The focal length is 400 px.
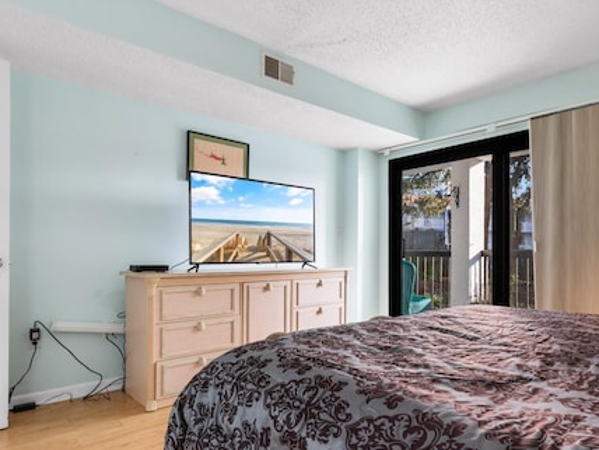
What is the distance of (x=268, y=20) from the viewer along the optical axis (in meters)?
2.45

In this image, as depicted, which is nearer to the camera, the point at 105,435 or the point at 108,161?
the point at 105,435

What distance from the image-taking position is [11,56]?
8.16 feet

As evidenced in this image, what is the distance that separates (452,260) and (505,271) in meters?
0.73

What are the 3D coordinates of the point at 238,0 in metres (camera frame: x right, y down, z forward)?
(-0.32, -1.20, 2.28)

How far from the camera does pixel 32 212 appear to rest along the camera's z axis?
2.70 m

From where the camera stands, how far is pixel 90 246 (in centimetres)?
288

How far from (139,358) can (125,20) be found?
1.99 metres

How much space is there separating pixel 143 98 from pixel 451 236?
117 inches

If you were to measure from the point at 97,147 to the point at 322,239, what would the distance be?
216cm

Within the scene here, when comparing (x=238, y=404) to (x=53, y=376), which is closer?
(x=238, y=404)

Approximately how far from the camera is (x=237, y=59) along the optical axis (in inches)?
104

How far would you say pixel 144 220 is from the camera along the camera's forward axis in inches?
122

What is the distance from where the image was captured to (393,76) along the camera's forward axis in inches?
123

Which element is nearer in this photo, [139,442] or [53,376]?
[139,442]

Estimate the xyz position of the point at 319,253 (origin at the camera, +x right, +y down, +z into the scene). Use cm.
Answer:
(23, 30, 415)

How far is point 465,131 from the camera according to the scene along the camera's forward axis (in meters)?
3.47

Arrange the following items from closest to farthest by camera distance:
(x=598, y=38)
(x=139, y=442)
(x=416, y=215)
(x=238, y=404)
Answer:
(x=238, y=404), (x=139, y=442), (x=598, y=38), (x=416, y=215)

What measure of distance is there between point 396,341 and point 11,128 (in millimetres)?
2652

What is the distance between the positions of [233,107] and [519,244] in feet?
8.40

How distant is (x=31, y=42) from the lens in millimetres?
2312

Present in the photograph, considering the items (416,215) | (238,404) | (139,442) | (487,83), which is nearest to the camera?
(238,404)

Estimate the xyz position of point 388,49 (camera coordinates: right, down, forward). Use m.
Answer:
(0.61, -1.16, 2.72)
